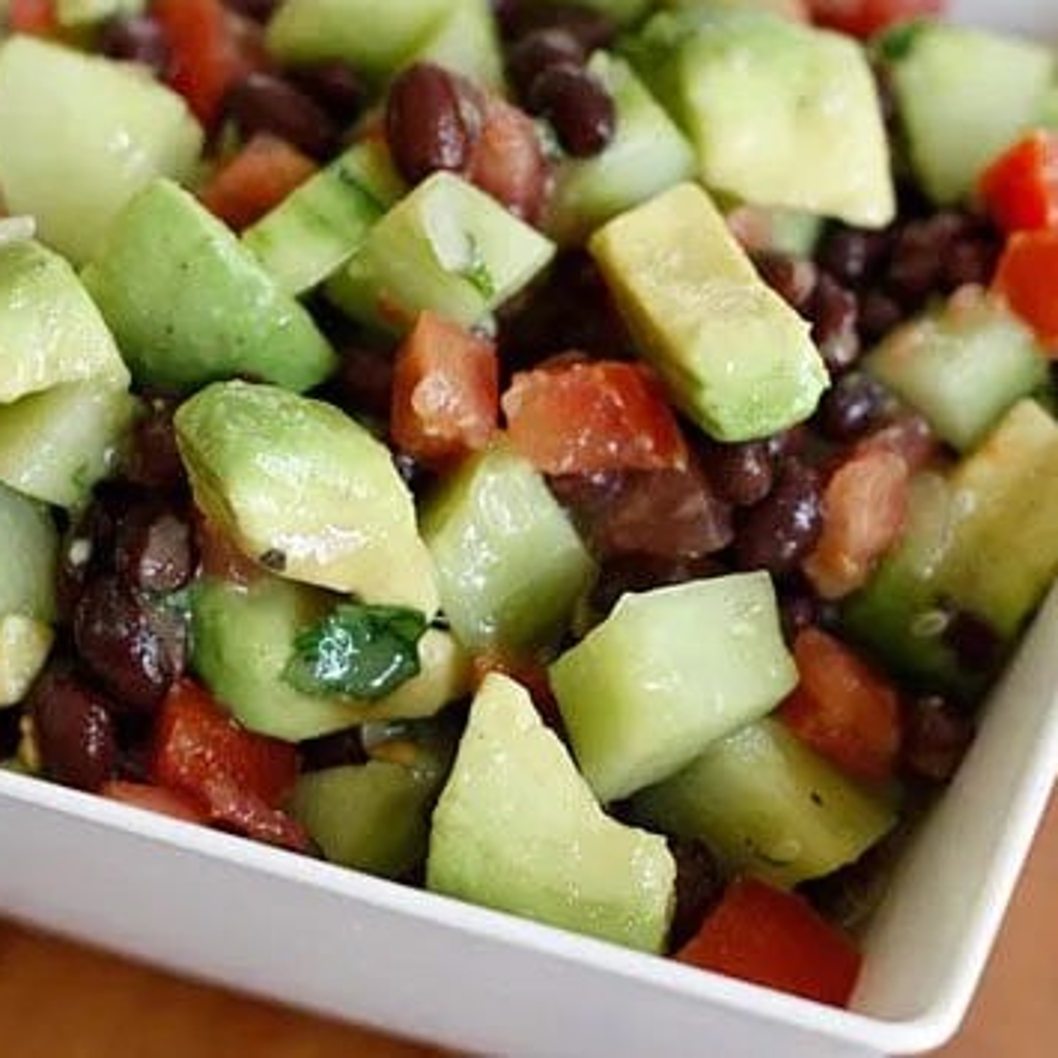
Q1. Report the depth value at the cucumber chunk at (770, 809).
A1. about 33.2 cm

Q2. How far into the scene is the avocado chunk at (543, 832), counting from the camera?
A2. about 31.6 cm

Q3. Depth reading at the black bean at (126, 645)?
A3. about 32.5 cm

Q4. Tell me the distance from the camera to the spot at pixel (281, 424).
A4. about 32.4 cm

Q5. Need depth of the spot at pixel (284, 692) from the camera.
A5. about 32.7 cm

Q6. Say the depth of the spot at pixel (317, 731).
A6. about 33.1 cm

